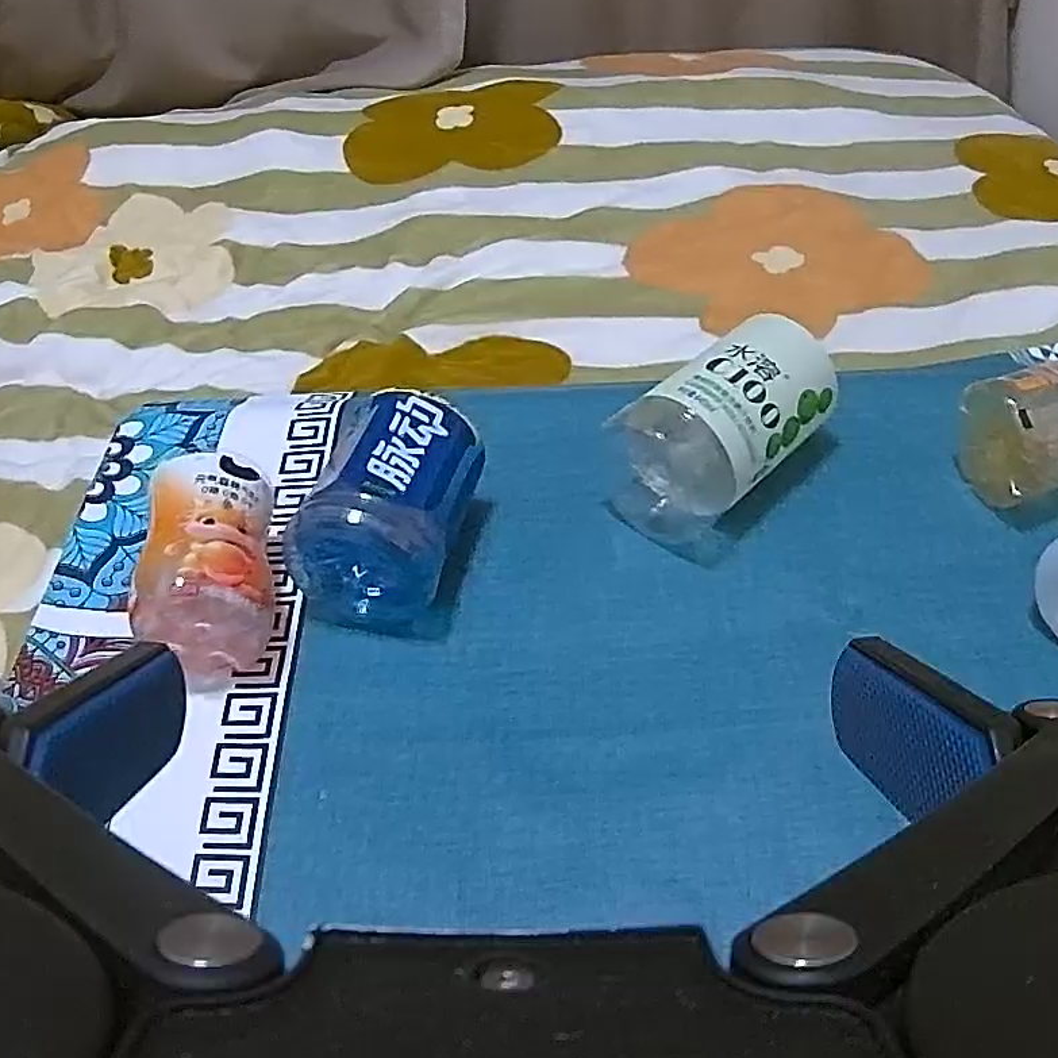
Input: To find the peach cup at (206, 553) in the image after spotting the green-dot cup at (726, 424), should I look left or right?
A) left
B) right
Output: A
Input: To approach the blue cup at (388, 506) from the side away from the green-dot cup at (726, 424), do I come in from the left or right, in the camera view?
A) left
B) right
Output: A
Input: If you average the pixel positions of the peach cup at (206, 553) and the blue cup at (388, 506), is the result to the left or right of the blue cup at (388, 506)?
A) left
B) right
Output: A
